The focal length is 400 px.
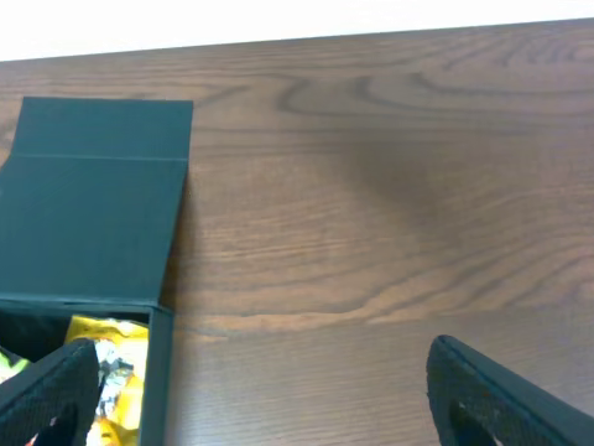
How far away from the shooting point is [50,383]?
7.1cm

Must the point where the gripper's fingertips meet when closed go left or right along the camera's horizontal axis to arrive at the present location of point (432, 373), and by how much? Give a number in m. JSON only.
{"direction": "right", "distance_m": 0.040}

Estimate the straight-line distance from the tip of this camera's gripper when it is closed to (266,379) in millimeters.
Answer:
312

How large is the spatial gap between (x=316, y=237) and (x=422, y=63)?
0.862 ft

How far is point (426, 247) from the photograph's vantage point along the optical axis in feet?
1.444

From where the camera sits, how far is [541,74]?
1.715ft

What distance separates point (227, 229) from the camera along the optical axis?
1.385 feet

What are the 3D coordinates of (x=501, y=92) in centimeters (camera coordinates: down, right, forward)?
(-15.8, 24.6, 50.9)

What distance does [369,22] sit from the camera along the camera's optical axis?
0.508 metres

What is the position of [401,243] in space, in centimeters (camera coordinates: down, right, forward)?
(2.2, 10.9, 43.9)

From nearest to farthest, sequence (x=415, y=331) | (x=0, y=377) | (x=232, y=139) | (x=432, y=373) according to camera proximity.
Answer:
1. (x=432, y=373)
2. (x=0, y=377)
3. (x=415, y=331)
4. (x=232, y=139)

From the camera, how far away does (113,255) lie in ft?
1.092

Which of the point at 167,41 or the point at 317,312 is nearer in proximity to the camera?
the point at 317,312

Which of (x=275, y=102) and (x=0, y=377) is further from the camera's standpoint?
(x=275, y=102)

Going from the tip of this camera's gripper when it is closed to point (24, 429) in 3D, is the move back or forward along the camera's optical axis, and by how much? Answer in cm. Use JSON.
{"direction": "back", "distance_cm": 3.0}

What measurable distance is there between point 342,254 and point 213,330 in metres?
0.153

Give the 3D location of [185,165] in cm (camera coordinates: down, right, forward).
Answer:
(-6.4, -12.5, 43.5)

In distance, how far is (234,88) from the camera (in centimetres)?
47.4

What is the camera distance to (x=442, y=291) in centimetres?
42.8

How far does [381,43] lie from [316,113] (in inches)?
5.25

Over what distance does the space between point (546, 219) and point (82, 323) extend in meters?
0.494

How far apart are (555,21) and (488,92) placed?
15.2 centimetres

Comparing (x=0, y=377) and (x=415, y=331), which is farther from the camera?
(x=415, y=331)

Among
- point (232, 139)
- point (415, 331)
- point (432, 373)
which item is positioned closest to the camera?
point (432, 373)

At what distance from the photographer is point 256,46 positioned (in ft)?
1.626

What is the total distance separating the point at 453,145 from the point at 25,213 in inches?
18.15

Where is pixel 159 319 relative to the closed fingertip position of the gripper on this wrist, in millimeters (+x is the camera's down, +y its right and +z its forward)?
(49, -111, 245)
